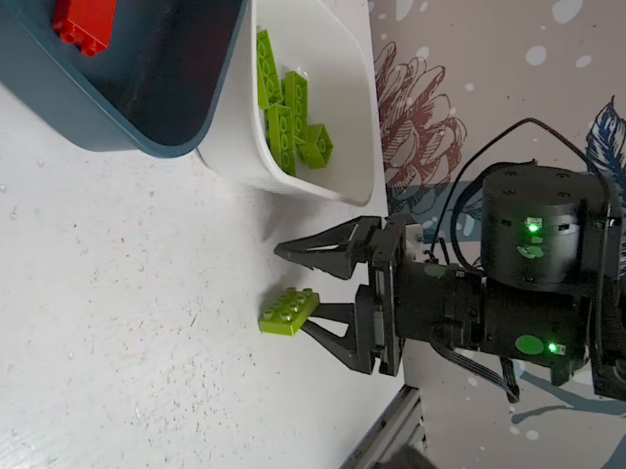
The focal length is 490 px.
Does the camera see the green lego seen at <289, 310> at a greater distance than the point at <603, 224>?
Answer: yes
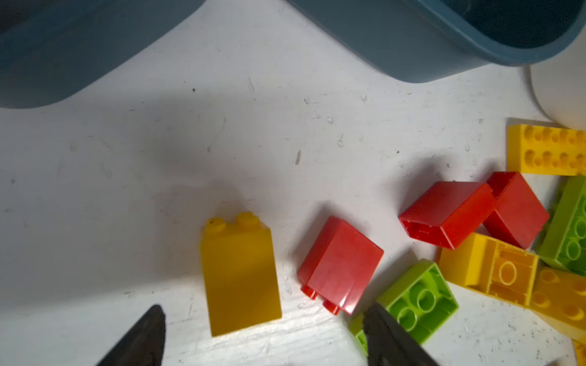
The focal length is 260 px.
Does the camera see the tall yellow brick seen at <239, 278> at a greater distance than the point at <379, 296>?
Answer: no
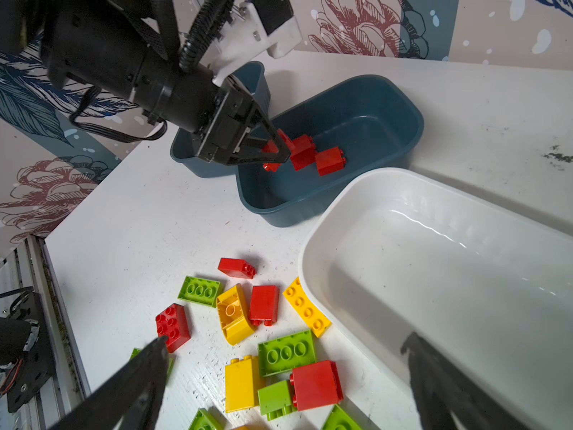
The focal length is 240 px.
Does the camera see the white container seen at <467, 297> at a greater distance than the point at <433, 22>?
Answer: no
